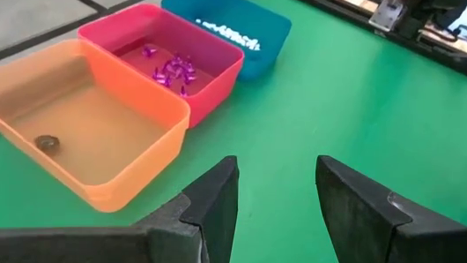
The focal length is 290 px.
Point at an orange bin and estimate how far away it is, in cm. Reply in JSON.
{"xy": [90, 134], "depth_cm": 34.5}
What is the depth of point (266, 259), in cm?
28.5
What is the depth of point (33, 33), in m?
1.67
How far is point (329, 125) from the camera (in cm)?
43.6
